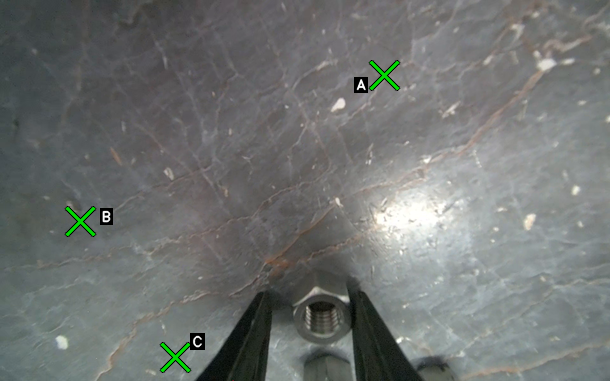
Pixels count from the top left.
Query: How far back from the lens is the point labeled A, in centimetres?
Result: 7.5 centimeters
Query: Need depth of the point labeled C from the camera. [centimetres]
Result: 10.8 centimeters
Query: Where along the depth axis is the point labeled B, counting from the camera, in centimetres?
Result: 9.2 centimeters
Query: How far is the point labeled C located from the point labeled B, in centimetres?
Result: 7.5 centimeters
